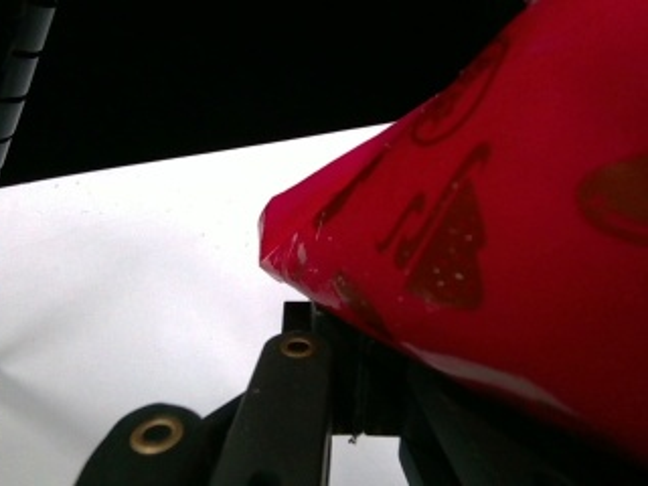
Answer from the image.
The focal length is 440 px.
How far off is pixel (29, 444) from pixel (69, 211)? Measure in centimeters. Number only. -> 18.7
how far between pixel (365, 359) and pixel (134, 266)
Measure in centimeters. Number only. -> 21.4
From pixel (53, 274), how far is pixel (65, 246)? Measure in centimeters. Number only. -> 2.9
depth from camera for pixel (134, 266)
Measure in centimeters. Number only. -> 26.1
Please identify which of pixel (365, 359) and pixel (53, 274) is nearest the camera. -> pixel (365, 359)
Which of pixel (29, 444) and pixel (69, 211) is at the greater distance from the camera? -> pixel (69, 211)
